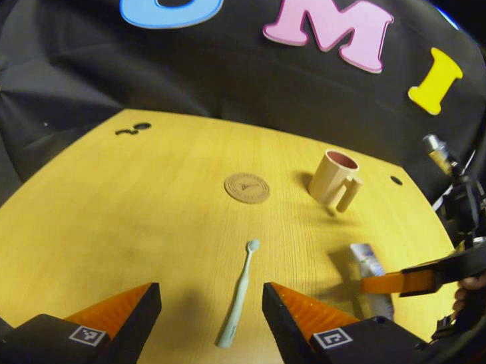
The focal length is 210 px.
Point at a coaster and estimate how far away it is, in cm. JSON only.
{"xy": [246, 187], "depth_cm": 41.5}
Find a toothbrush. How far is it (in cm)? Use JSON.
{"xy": [242, 289], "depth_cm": 24.1}
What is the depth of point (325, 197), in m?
0.39
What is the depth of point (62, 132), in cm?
58.0
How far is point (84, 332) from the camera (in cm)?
6.3
